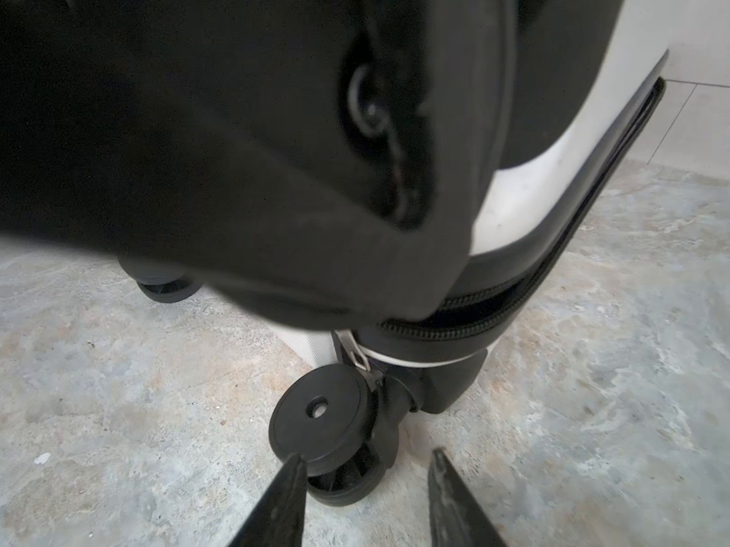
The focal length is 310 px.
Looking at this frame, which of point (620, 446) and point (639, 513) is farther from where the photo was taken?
point (620, 446)

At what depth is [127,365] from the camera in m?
0.24

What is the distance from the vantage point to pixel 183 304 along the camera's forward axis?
277 mm

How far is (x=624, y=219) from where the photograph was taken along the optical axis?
32.6 centimetres

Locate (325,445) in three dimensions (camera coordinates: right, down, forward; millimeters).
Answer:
(-18, 72, 132)

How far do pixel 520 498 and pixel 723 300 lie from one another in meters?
0.24

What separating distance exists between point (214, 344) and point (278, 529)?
214 mm

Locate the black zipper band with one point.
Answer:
(459, 317)

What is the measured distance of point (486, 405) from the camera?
0.20 m

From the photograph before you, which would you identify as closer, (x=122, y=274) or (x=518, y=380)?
(x=518, y=380)

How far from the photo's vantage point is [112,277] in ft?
1.01

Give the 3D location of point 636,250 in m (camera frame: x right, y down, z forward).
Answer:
(0.254, -0.019, 0.295)

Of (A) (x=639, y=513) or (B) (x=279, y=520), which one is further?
(A) (x=639, y=513)

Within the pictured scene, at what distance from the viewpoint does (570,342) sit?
23.3 cm

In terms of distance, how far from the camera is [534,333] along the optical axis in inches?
9.38

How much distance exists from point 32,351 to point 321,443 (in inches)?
11.38

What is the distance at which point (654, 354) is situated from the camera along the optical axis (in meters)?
0.22

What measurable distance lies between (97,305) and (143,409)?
13.2 cm
